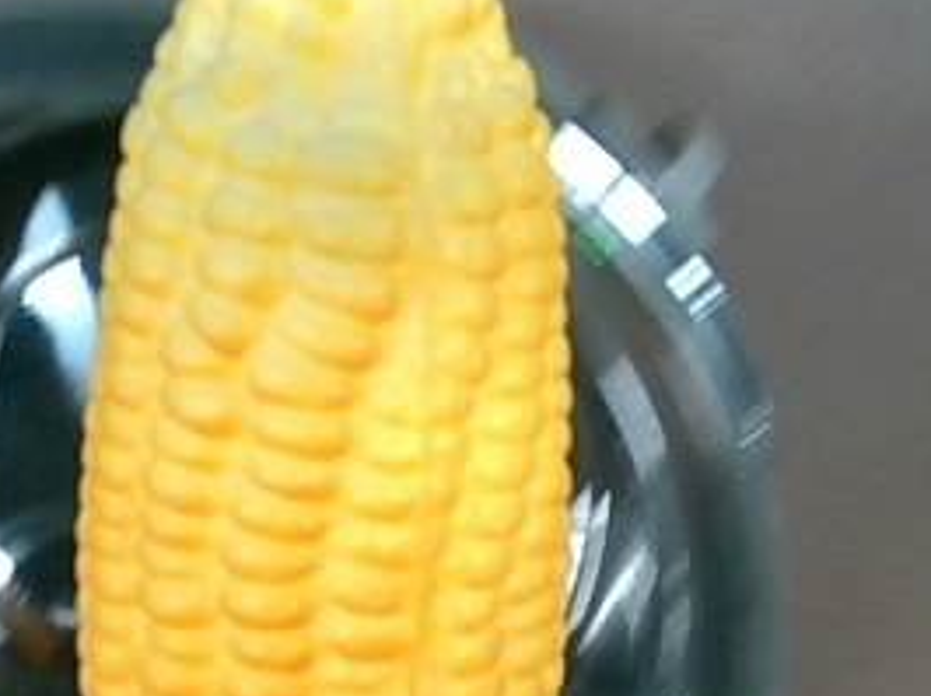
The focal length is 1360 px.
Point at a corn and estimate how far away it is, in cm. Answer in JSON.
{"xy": [327, 477], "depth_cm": 10.2}
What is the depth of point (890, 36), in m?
0.347
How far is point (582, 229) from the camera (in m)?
0.224
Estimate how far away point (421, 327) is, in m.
0.101
